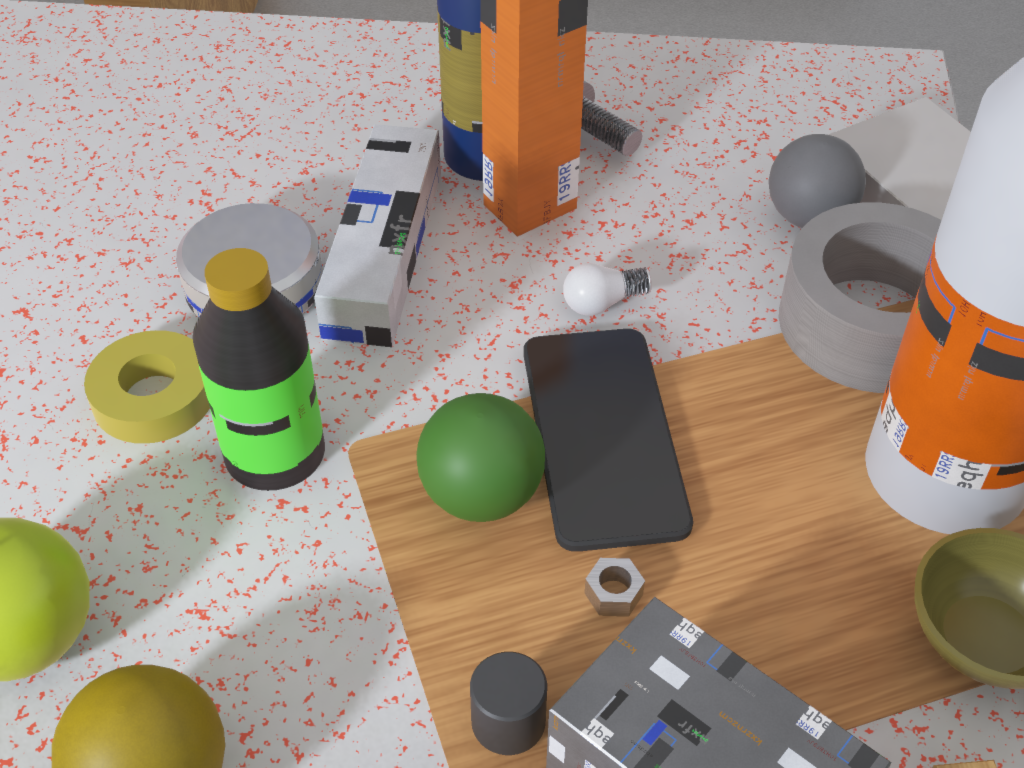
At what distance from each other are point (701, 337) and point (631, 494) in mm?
134

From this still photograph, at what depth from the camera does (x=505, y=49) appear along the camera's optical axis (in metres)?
0.746

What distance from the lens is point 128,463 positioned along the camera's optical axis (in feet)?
2.351

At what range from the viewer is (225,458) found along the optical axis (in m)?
0.703

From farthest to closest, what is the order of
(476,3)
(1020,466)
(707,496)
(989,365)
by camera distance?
(476,3) → (707,496) → (1020,466) → (989,365)

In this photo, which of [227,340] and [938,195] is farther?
[938,195]

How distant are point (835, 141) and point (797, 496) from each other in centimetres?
24.3

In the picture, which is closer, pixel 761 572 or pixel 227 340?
pixel 227 340

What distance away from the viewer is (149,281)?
2.663ft

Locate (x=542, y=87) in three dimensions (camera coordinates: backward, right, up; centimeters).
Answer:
(-76.4, 1.8, 17.4)

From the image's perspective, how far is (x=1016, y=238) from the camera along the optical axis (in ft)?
1.782

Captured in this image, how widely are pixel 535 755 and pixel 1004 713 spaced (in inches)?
8.82

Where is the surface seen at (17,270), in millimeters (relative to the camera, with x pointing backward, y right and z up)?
(-818, -310, 71)

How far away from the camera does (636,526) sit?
678 millimetres

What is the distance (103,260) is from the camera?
0.824 meters

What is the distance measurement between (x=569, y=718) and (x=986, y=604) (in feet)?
0.787

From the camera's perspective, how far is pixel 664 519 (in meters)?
0.681
